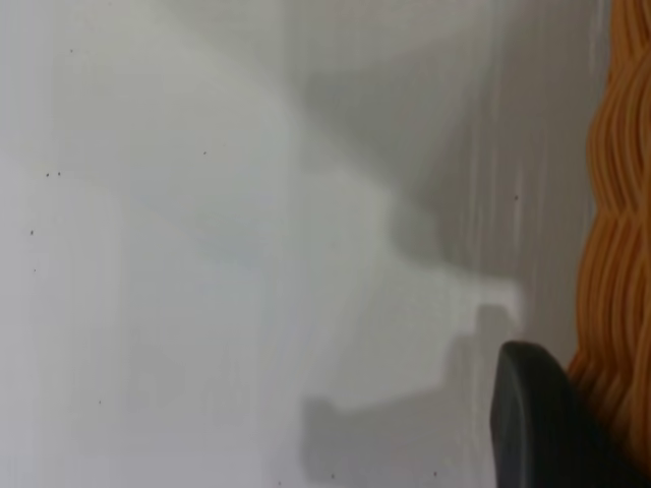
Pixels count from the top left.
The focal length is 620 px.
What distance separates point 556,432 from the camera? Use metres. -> 0.094 metres.
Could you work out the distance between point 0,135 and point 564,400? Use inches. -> 7.7 inches.
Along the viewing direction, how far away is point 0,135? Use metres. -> 0.211 metres.
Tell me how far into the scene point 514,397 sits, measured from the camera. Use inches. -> 4.4 inches.
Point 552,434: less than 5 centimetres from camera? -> Nope.
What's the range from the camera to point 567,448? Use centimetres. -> 9.0 centimetres.
